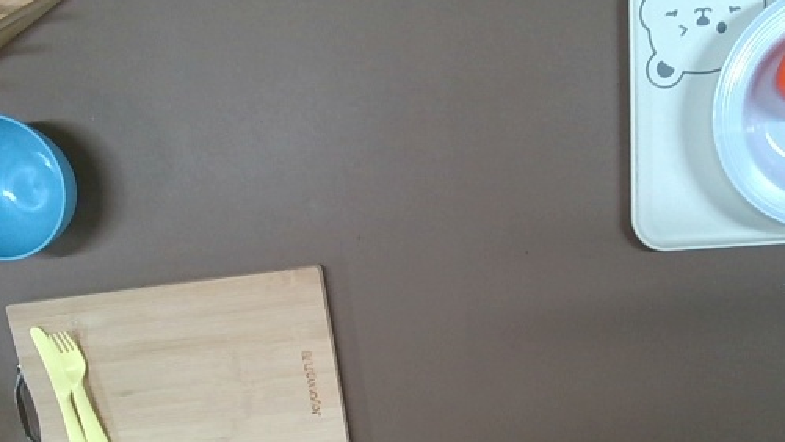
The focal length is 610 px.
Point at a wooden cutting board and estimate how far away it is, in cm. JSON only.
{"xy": [215, 373], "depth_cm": 62.4}
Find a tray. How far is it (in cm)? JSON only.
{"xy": [691, 5], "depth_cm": 56.0}
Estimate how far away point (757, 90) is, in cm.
57.1
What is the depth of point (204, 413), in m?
0.632
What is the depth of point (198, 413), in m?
0.632
